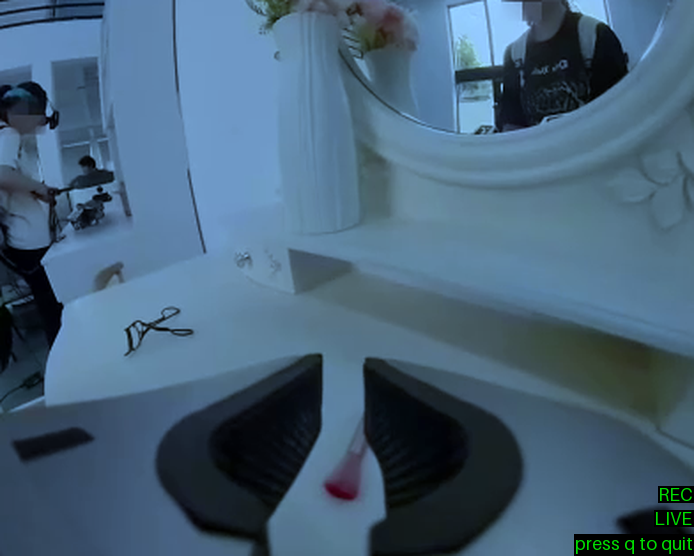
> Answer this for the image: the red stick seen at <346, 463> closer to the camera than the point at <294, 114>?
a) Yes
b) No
a
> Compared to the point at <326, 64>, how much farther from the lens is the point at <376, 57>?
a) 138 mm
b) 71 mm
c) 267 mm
b
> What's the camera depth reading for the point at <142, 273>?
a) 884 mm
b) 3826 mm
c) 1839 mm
a
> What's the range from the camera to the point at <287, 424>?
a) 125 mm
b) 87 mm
b
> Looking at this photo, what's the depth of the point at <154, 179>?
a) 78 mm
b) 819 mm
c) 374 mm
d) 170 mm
b
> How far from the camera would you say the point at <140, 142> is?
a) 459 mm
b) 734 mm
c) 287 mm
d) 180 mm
b
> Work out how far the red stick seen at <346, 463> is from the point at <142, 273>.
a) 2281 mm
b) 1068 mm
b
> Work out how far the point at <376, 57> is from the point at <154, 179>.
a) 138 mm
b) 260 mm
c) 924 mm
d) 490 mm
c
